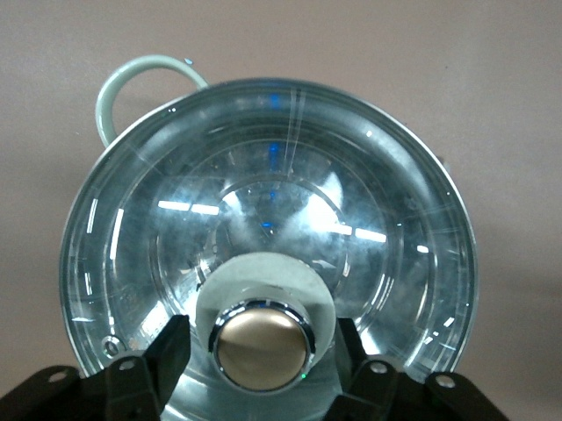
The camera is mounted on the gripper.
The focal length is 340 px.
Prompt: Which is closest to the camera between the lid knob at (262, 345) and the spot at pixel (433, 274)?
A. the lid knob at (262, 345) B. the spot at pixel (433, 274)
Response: A.

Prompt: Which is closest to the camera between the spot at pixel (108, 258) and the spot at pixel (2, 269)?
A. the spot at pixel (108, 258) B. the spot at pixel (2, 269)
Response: A.

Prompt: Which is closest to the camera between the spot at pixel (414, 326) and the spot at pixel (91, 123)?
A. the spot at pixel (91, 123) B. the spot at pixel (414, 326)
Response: B.

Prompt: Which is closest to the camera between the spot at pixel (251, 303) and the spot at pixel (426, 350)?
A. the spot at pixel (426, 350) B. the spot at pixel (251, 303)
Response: B.

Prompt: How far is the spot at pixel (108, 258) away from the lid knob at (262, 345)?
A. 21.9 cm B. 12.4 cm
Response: B.

